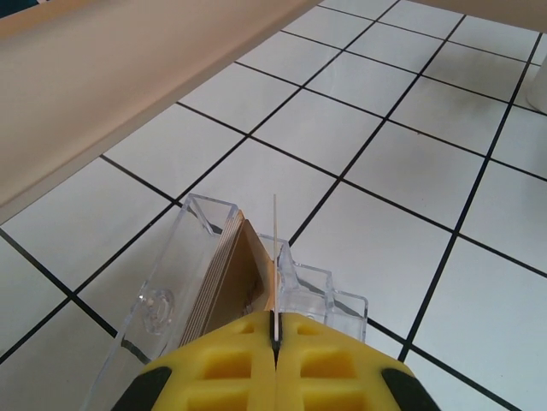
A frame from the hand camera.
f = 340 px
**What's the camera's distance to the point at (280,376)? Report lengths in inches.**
Roughly 2.4 in from the viewpoint.

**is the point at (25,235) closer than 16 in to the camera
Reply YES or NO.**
YES.

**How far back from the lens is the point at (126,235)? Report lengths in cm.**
That's 25.9 cm.

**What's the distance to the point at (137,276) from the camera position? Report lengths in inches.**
The depth is 9.4 in.

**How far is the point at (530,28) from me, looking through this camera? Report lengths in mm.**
About 462 mm from the camera.

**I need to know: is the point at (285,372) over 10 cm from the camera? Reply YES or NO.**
NO.

